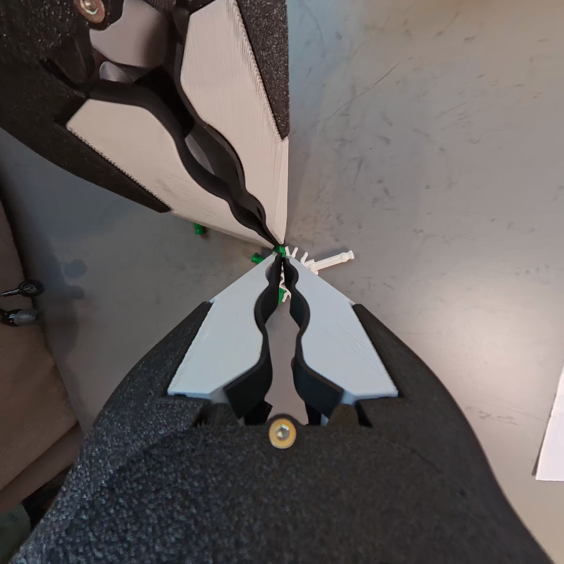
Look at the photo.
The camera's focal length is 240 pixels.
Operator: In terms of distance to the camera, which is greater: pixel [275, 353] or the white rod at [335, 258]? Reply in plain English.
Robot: The farther one is pixel [275, 353].
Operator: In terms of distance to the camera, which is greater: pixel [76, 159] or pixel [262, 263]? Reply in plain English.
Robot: The farther one is pixel [262, 263].
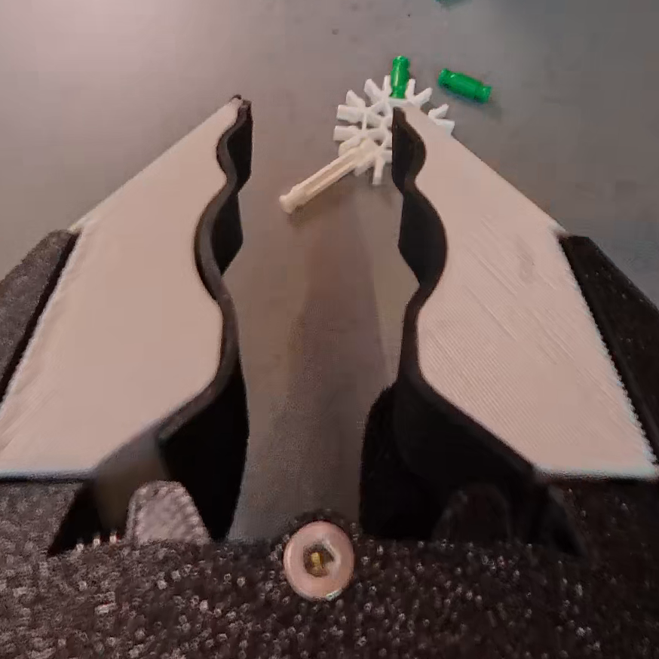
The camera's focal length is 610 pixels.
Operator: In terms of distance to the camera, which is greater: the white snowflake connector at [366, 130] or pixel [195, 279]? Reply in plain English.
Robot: The farther one is the white snowflake connector at [366, 130].
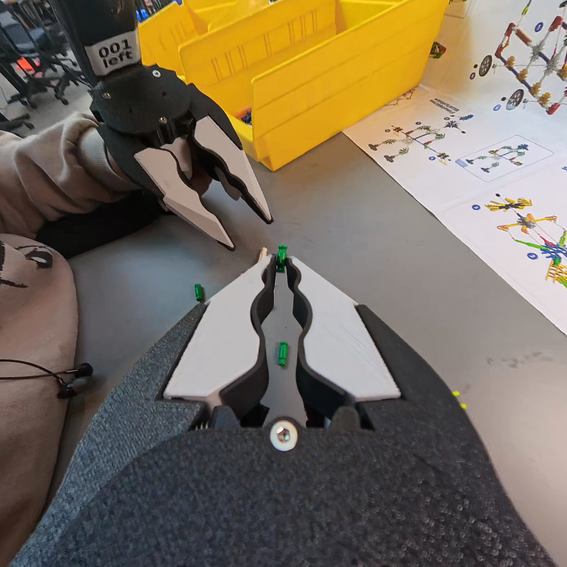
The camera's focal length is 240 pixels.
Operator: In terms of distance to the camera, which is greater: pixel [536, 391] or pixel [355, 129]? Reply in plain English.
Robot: The farther one is pixel [355, 129].
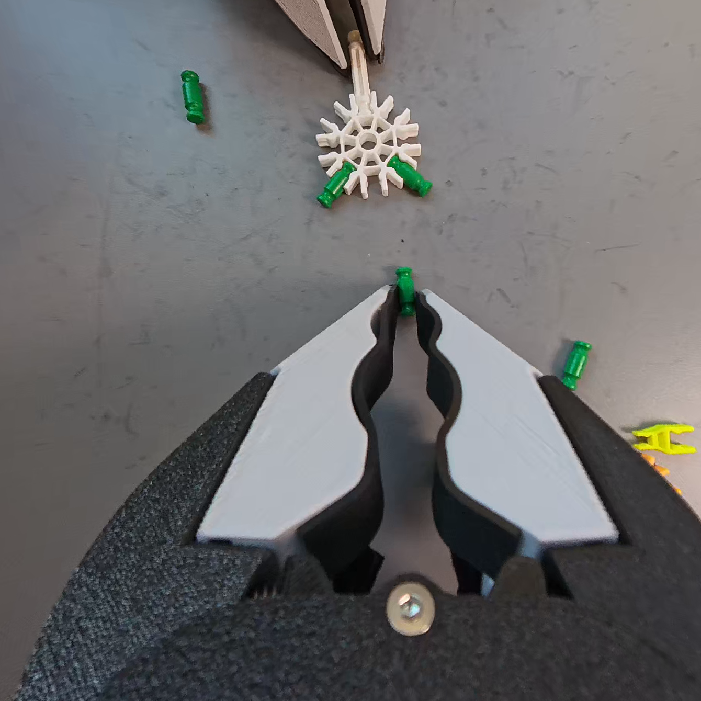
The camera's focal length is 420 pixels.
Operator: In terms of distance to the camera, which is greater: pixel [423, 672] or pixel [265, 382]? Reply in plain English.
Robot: The farther one is pixel [265, 382].
